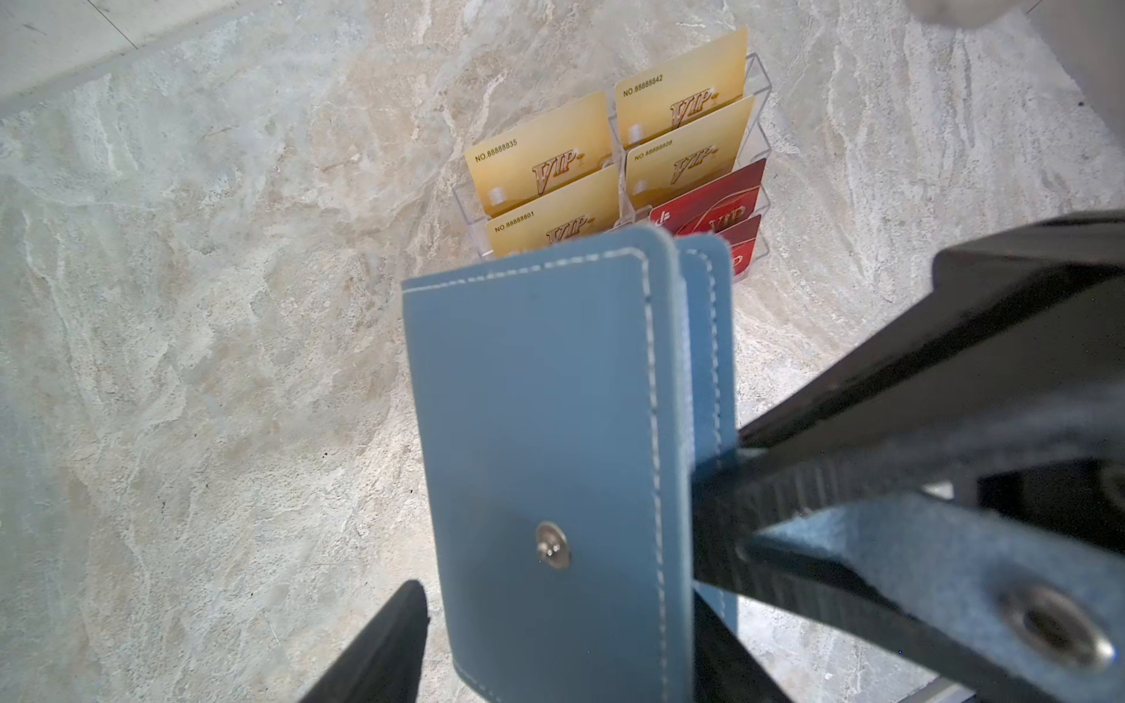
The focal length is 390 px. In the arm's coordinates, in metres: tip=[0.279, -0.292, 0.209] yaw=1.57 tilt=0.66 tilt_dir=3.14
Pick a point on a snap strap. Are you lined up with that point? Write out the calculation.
Snap strap: pixel (554, 546)
Spot straight below the gripper: (538, 601)
Offset right in the image ~ 0.003 m
Offset up in the image ~ 0.015 m
Image right, in the arm's axes = (cos(yaw), sin(yaw)) = (cos(1.57), sin(1.57)) = (0.001, 1.000)
Image up, in the arm's axes = (-sin(yaw), cos(yaw)) = (-1.000, 0.001)
Move = offset right * image right + offset up * image up = 0.003 * (0.001, 1.000) + 0.015 * (-1.000, 0.001) = (-0.015, 0.003) m
Goal = tip + move = (0.279, -0.292) + (-0.015, 0.003) = (0.264, -0.289) m
Length of the move = sqrt((-0.015)**2 + 0.003**2) = 0.015 m
Lined up (within 0.02 m)? 0.015 < 0.02, so yes
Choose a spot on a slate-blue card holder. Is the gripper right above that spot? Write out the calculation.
Slate-blue card holder: pixel (548, 396)
Spot straight below the gripper: (538, 601)
Offset right in the image ~ 0.002 m
Offset up in the image ~ 0.042 m
Image right, in the arm's axes = (cos(yaw), sin(yaw)) = (cos(1.57), sin(1.57)) = (0.001, 1.000)
Image up, in the arm's axes = (-sin(yaw), cos(yaw)) = (-1.000, 0.001)
Move = offset right * image right + offset up * image up = 0.002 * (0.001, 1.000) + 0.042 * (-1.000, 0.001) = (-0.042, 0.002) m
Goal = tip + move = (0.279, -0.292) + (-0.042, 0.002) = (0.237, -0.290) m
Length of the move = sqrt((-0.042)**2 + 0.002**2) = 0.042 m
Lined up (within 0.02 m)? 0.042 >= 0.02, so no
